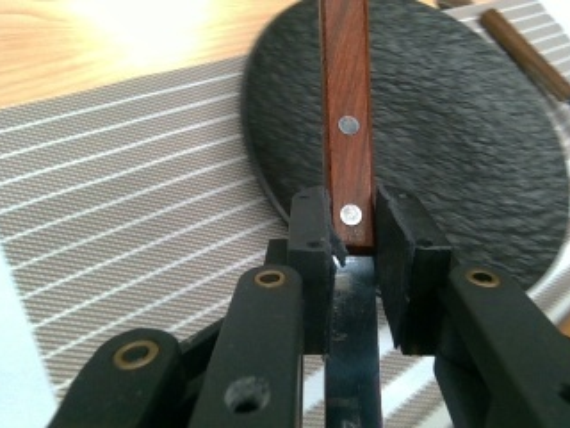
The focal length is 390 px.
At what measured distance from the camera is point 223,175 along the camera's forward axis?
0.661 ft

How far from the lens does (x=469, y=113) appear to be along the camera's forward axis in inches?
9.73

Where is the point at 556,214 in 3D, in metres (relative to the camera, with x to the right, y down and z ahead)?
(0.162, 0.001, 0.219)

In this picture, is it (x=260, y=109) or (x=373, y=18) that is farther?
(x=373, y=18)

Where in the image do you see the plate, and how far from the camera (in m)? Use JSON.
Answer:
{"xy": [471, 150], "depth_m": 0.237}

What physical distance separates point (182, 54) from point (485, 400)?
0.827ft

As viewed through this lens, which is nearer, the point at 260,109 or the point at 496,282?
the point at 496,282

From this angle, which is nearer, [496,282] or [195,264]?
[496,282]

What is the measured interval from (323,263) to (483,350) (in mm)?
32

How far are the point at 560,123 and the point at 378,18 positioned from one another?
0.553 ft

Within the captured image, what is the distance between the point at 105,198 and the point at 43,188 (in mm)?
26

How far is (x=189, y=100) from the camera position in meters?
0.21

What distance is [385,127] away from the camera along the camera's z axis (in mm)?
227

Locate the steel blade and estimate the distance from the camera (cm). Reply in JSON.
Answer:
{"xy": [353, 357], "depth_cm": 9.2}

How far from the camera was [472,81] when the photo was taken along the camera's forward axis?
25.5 cm

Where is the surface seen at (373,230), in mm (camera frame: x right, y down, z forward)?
(23, 4, 101)

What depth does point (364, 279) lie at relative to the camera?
0.10 meters

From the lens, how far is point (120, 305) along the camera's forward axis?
0.548 ft

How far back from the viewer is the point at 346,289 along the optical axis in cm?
9.6
